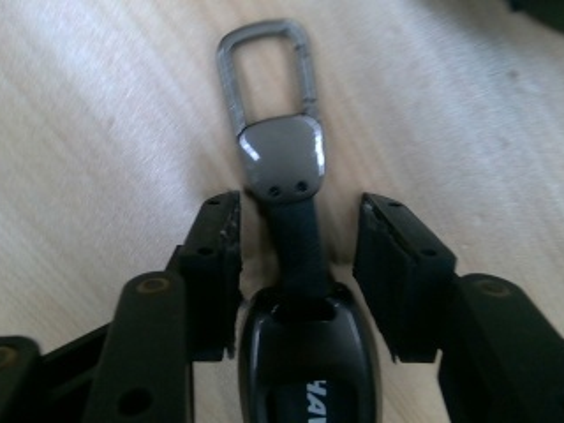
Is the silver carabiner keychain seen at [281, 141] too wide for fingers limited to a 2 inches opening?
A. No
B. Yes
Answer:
A. No
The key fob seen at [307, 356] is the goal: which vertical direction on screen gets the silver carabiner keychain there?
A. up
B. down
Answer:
B. down
